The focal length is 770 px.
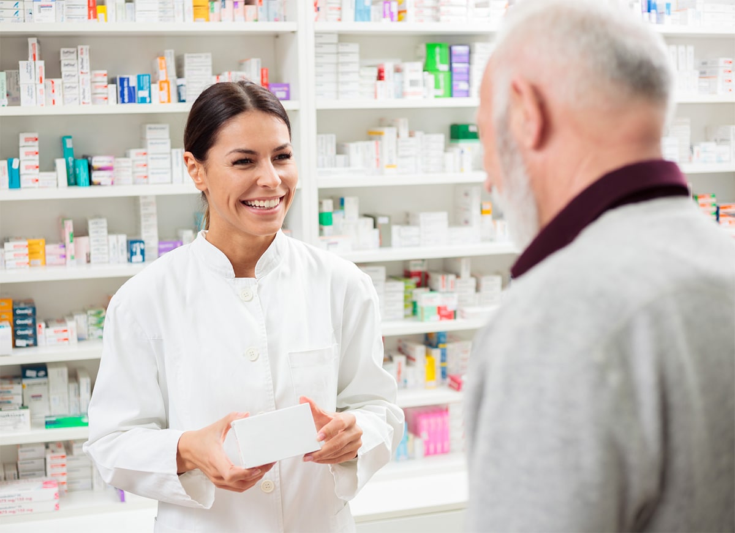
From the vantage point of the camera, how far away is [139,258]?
3.28 metres

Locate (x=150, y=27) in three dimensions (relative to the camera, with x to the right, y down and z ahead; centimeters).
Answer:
(-88, -97, 313)

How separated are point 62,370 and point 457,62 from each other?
224 centimetres

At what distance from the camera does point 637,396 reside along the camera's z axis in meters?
0.61

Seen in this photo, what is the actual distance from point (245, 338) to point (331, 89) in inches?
81.0

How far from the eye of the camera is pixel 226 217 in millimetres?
1672

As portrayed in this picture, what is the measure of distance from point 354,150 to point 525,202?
9.12 feet

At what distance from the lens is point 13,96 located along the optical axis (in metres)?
3.18

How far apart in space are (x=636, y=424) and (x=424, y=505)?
281cm

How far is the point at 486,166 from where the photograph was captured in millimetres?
844

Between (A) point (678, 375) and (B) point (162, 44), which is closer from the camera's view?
(A) point (678, 375)

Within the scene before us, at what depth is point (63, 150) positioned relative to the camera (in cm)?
328

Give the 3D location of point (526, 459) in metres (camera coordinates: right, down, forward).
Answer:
(0.13, 0.16, 0.62)

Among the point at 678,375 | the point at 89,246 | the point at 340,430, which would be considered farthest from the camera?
the point at 89,246

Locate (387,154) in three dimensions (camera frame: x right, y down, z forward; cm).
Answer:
(9, -52, 357)

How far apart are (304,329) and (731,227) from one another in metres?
3.18

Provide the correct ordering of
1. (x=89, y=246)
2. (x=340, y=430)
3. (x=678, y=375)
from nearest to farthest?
(x=678, y=375), (x=340, y=430), (x=89, y=246)

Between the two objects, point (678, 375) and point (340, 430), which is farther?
point (340, 430)

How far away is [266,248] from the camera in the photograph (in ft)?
5.67

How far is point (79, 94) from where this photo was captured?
317cm

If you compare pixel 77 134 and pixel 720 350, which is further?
pixel 77 134

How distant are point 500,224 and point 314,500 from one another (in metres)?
2.36

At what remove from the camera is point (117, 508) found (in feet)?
10.7
